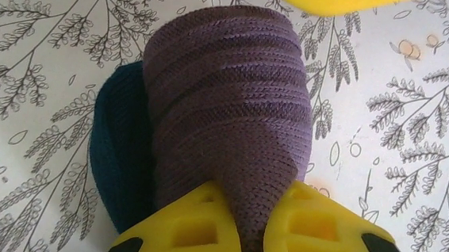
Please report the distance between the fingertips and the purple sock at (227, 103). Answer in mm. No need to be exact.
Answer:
32 millimetres.
